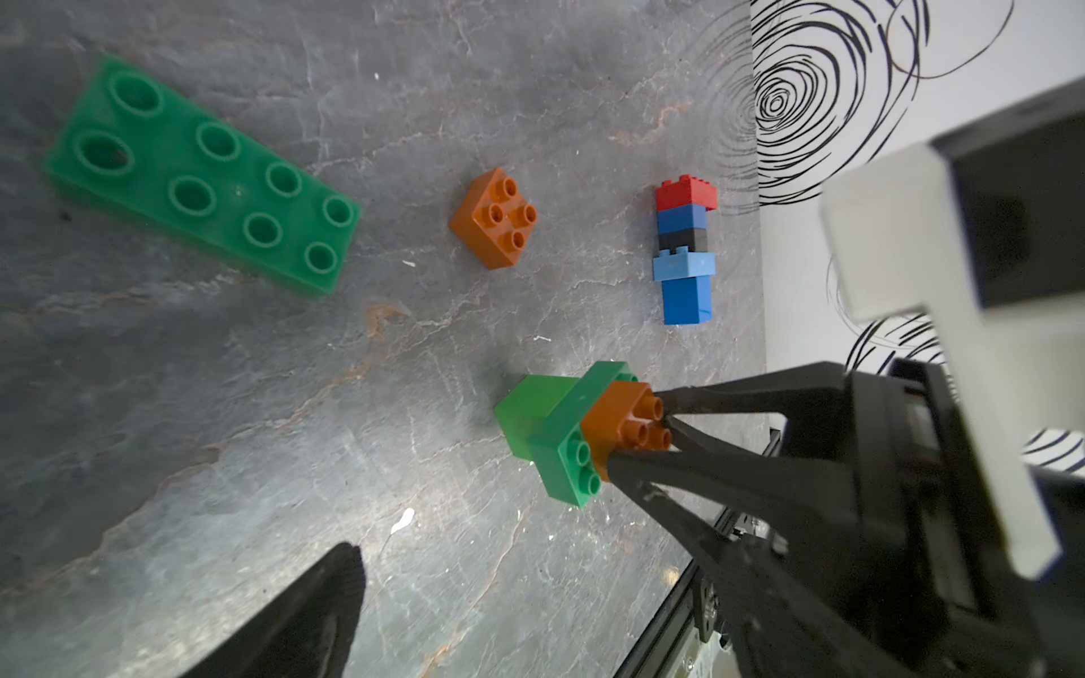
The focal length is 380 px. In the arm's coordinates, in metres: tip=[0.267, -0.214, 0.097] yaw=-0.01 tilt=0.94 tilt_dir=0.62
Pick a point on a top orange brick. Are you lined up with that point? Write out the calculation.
Top orange brick: at (495, 217)
Spot straight below the gripper: (376, 478)
Error right in the picture ≈ 0.046 m
Error up in the picture ≈ 0.107 m
Picture right, in the arm's axes = (cos(yaw), sin(yaw)) = (cos(-0.01), sin(-0.01)) = (1.000, -0.010)
Picture up, in the arm's axes = (-sin(yaw), cos(yaw)) = (0.010, 1.000)
Move = error right × picture right + error up × picture up = 0.046 × (1.000, -0.010) + 0.107 × (0.010, 1.000) = (0.047, 0.107) m
Goal = tip + move = (0.267, -0.214) + (0.047, 0.107) = (0.314, -0.107) m
Distance to move = √(0.047² + 0.107²) = 0.117 m
Lined up (within 0.02 m)? 0.117 ≥ 0.02, so no
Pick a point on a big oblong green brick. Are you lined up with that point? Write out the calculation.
Big oblong green brick: at (144, 156)
Spot straight below the gripper: (376, 478)
Error right in the picture ≈ -0.068 m
Error up in the picture ≈ 0.094 m
Picture right, in the arm's axes = (cos(yaw), sin(yaw)) = (cos(-0.01), sin(-0.01)) = (1.000, -0.010)
Picture up, in the arm's axes = (-sin(yaw), cos(yaw)) = (0.010, 1.000)
Move = error right × picture right + error up × picture up = -0.068 × (1.000, -0.010) + 0.094 × (0.010, 1.000) = (-0.067, 0.095) m
Goal = tip + move = (0.267, -0.214) + (-0.067, 0.095) = (0.200, -0.119) m
Distance to move = √((-0.067)² + 0.095²) = 0.116 m
Lined up (within 0.02 m)? 0.116 ≥ 0.02, so no
